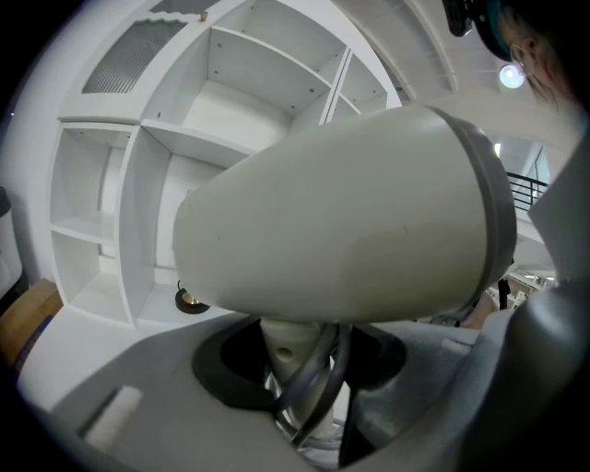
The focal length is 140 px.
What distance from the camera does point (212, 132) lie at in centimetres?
36.8

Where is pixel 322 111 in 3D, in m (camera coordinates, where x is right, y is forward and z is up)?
(0.071, 0.308, 0.363)

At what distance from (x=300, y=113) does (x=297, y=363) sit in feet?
2.143

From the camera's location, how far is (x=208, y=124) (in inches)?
13.84

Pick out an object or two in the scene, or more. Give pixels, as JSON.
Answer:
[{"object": "cord", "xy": [324, 362]}]

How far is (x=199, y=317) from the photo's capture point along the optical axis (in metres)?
0.358

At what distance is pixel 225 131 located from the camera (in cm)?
38.7

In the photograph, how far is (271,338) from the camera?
0.064 metres

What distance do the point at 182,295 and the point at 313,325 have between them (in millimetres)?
529

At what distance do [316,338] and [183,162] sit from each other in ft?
1.936

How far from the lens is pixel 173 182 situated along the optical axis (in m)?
0.366

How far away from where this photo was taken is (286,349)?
63mm

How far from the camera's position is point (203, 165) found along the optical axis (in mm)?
401

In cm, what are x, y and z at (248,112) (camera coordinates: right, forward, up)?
(-18.1, 39.8, 47.2)

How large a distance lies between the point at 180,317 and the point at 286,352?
0.476 metres
